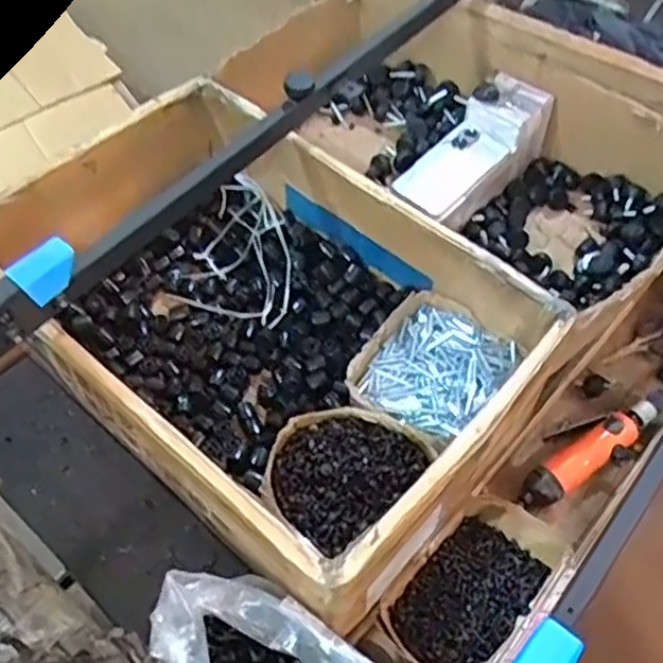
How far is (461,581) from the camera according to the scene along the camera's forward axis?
69.3 centimetres

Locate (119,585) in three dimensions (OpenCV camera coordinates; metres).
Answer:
(-0.207, 0.248, 0.711)

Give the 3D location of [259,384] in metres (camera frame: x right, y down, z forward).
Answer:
(-0.081, 0.059, 0.812)

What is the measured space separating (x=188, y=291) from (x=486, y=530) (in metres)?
0.438

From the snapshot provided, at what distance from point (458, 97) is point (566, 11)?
0.589ft

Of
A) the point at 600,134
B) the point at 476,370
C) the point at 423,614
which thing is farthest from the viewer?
the point at 600,134

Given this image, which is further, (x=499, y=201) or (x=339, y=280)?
(x=499, y=201)

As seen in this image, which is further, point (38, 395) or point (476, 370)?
point (38, 395)

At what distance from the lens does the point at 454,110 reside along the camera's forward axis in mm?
1052

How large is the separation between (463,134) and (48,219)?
1.702ft

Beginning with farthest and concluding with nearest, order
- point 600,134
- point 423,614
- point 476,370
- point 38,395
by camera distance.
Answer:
point 600,134 > point 38,395 > point 476,370 > point 423,614

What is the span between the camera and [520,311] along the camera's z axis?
2.311 feet

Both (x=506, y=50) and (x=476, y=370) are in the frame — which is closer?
(x=476, y=370)

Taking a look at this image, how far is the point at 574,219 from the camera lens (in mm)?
964

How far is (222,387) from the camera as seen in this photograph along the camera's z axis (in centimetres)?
80.4

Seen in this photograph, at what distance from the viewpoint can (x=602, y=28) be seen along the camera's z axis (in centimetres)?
94.3

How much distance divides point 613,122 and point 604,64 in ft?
0.241

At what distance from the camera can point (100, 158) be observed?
2.669ft

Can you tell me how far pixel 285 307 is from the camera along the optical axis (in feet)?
2.745

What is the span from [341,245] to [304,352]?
153 millimetres

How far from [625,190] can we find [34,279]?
730 millimetres

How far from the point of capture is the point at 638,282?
741mm

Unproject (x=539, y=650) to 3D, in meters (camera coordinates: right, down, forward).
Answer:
(0.123, 0.189, 0.426)
